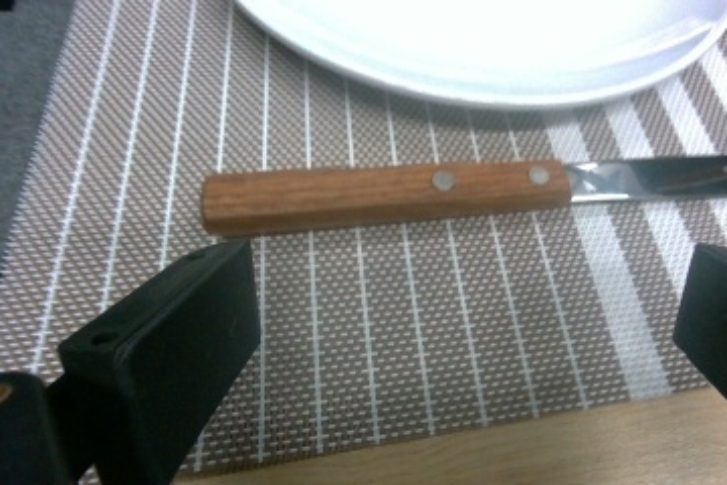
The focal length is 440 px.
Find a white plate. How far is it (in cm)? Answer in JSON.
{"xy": [483, 45], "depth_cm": 15.4}
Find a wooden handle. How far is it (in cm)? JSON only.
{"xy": [388, 197], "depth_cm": 11.5}
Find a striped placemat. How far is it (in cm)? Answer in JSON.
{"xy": [402, 326], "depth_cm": 11.2}
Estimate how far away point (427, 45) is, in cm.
15.1
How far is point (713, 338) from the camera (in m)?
0.078
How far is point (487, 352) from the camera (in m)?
0.111
